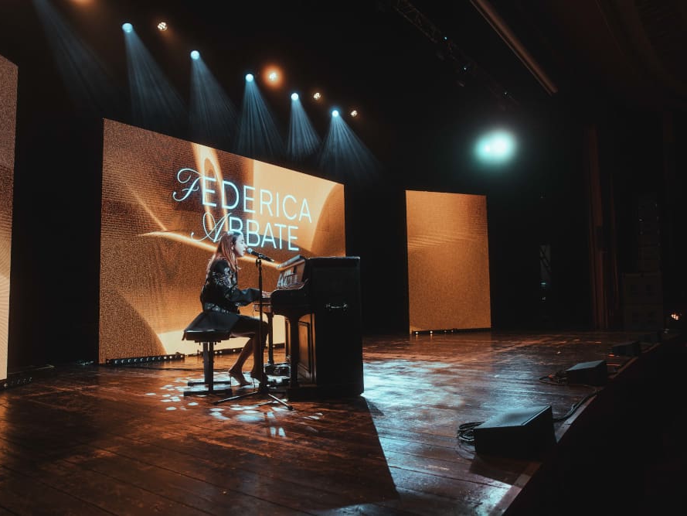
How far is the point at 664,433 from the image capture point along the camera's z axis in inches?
167

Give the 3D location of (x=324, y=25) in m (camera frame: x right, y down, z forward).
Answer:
(-0.26, -3.33, 6.62)

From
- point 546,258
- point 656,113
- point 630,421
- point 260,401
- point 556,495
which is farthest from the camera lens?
point 546,258

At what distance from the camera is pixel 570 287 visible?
30.8ft

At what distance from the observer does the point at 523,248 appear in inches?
380

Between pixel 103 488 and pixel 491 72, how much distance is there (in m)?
7.85

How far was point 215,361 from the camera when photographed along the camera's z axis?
5.69 metres

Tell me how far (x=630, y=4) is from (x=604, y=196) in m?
4.41

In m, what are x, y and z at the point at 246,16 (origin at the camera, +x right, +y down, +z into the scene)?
(-1.34, -3.32, 6.40)

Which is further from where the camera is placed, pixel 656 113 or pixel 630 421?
pixel 656 113

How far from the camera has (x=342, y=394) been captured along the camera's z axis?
3.29 m

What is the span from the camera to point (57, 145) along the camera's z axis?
5322mm

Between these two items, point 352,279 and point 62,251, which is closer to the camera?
point 352,279

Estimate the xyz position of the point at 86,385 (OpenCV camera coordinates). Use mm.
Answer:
(-2211, 1097, 4037)

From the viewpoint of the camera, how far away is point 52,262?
527 centimetres

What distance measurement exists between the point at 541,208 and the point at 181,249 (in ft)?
23.8

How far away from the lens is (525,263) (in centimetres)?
964

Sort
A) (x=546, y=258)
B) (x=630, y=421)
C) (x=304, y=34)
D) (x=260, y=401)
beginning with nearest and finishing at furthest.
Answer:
(x=260, y=401), (x=630, y=421), (x=304, y=34), (x=546, y=258)

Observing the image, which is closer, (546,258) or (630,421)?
(630,421)

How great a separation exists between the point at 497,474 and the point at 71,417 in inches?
98.9

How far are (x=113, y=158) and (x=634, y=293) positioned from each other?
8514 millimetres

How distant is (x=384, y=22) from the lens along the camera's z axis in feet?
21.1

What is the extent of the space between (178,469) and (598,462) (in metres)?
2.49
